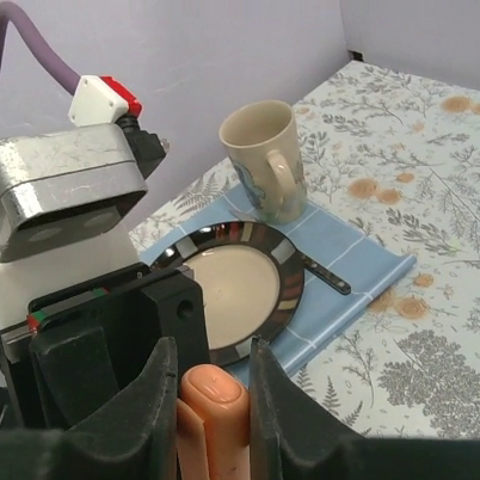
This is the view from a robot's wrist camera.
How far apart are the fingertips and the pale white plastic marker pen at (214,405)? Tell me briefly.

Approximately 1.2 inches.

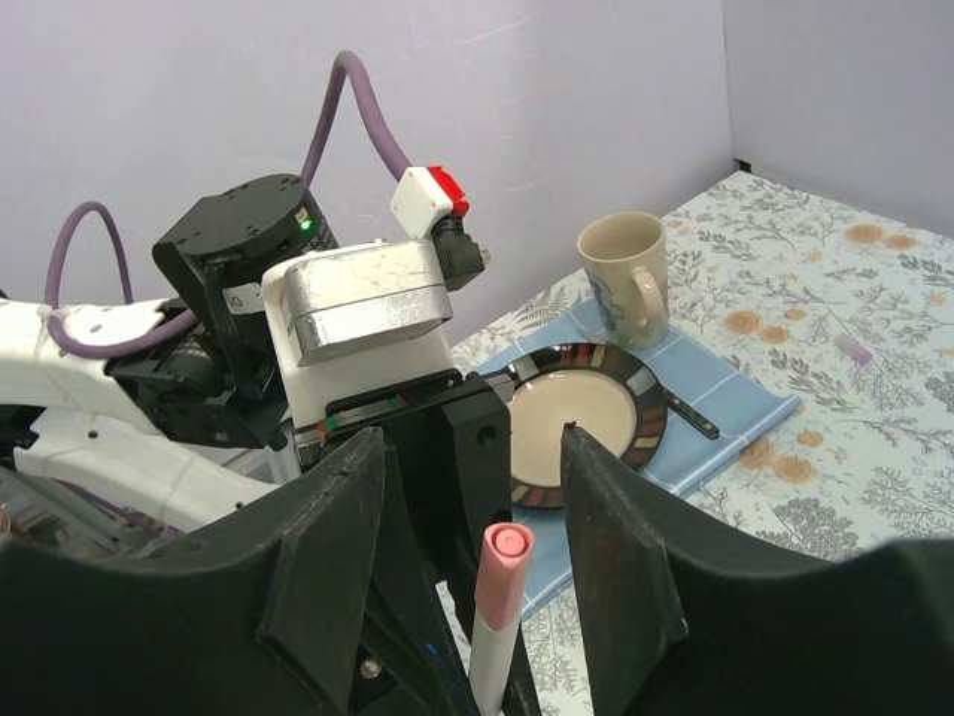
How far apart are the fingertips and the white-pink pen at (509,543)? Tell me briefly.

Approximately 1.1 inches.

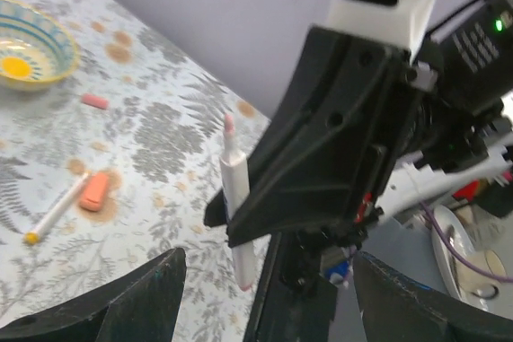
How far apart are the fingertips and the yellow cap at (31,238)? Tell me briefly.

Approximately 12.3 inches.

